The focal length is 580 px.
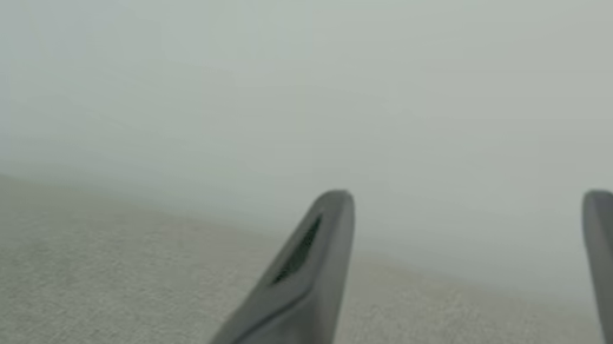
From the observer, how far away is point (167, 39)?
694mm

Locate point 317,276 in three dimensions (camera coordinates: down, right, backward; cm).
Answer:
(1.5, 0.2, -8.9)

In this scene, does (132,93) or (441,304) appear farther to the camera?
(132,93)

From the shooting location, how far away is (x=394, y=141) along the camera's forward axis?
586 millimetres

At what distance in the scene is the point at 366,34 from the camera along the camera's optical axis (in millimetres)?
562

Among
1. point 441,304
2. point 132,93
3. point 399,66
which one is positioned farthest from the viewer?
point 132,93

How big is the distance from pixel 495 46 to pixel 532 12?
1.76 inches

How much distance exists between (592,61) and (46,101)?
680 mm

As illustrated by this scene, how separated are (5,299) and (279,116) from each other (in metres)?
0.309

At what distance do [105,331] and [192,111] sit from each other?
362 millimetres

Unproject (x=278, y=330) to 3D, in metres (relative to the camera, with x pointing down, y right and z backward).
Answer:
(0.021, -0.003, -0.081)

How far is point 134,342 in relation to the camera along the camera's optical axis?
14.96 inches

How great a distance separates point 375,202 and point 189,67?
256 millimetres

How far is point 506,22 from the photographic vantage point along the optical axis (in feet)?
1.594

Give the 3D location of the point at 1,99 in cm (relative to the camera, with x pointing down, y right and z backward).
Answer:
(-9.7, -39.3, -88.4)

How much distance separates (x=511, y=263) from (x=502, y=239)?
0.090ft

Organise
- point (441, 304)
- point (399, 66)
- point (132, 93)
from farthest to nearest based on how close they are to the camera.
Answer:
point (132, 93) > point (399, 66) > point (441, 304)

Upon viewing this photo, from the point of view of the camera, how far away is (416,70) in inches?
21.52

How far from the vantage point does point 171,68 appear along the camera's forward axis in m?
0.706

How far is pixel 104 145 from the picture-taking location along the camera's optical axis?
81.1cm

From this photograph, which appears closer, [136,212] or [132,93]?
[136,212]

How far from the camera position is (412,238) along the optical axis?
2.019 ft

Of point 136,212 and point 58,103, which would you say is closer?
point 136,212
